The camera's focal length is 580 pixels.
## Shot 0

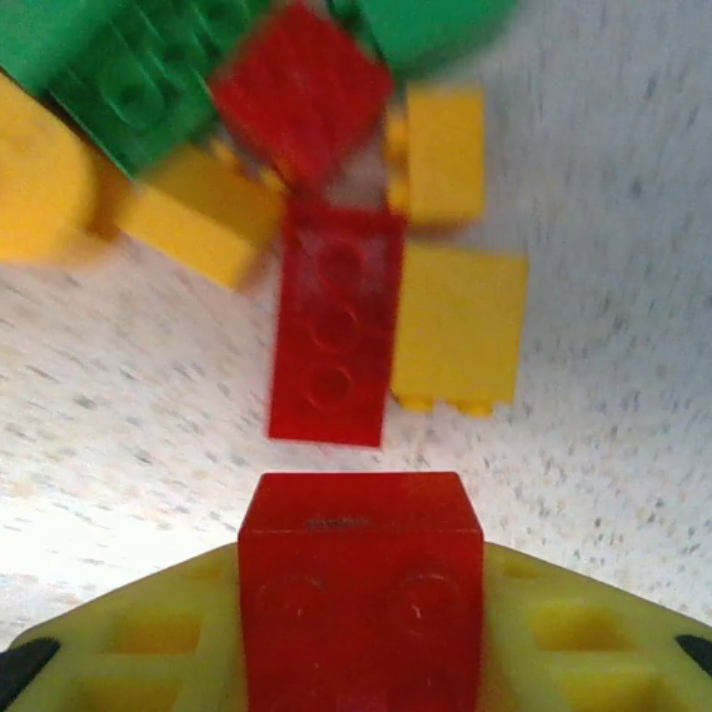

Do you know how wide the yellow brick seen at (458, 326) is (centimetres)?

3.2

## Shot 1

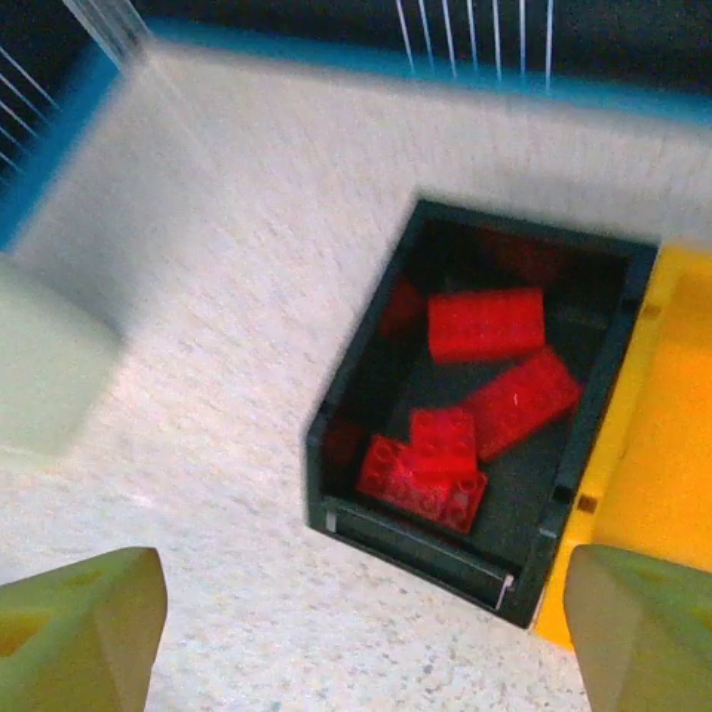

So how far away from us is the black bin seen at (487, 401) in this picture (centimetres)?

31.1

